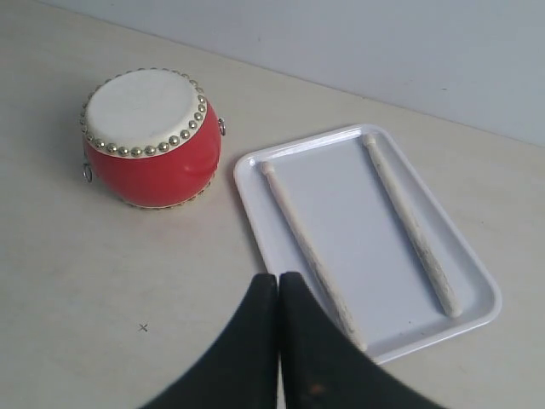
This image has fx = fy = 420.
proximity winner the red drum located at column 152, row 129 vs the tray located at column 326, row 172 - the red drum
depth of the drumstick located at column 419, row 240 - 423 mm
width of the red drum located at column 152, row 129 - 130 mm
